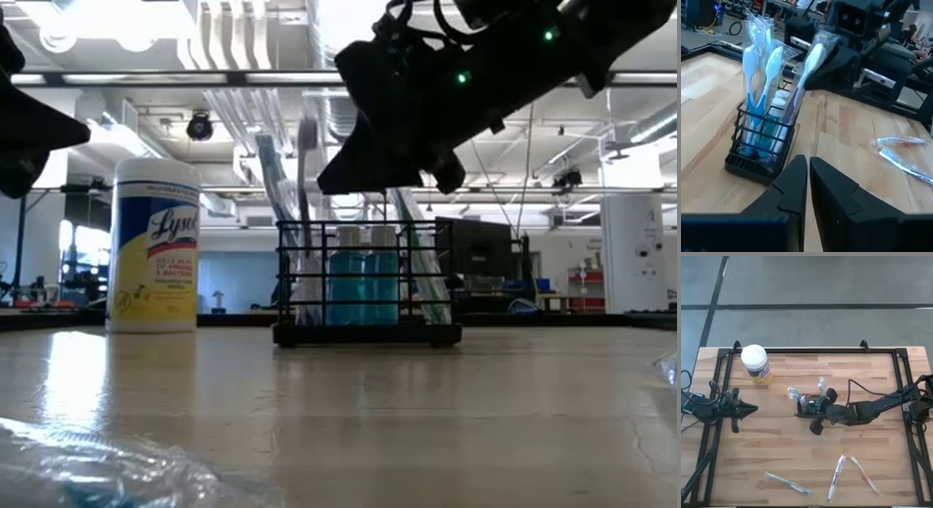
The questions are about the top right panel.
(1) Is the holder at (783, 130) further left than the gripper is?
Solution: yes
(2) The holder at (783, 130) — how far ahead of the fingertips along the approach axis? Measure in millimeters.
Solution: About 177 millimeters.
